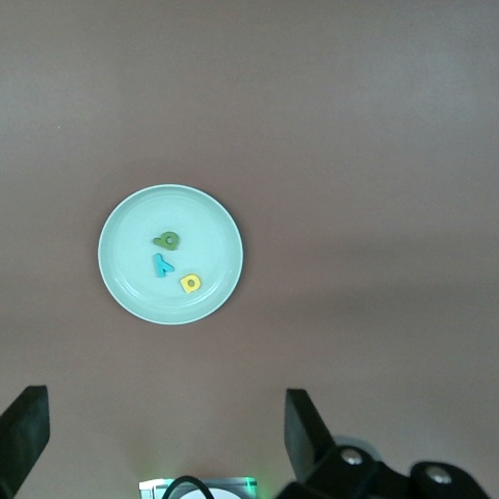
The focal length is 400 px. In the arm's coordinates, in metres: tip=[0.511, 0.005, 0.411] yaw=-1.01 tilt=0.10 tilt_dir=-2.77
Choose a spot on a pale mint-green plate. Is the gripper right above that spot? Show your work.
Pale mint-green plate: at (209, 250)
Where the gripper would land: (191, 232)
Error right in the picture: about 0.024 m
Error up in the picture: about -0.026 m
Picture right, in the arm's axes = (cos(yaw), sin(yaw)) = (cos(-1.01), sin(-1.01)) = (0.532, -0.847)
Picture up, in the arm's axes = (-sin(yaw), cos(yaw)) = (0.847, 0.532)
Move = error right * picture right + error up * picture up = 0.024 * (0.532, -0.847) + (-0.026) * (0.847, 0.532) = (-0.009, -0.034) m
New position = tip + move = (0.511, 0.005) + (-0.009, -0.034) = (0.502, -0.029) m
Length of the move = sqrt((-0.009)^2 + (-0.034)^2) = 0.035 m
Lined up (within 0.02 m)? 0.035 >= 0.02, so no
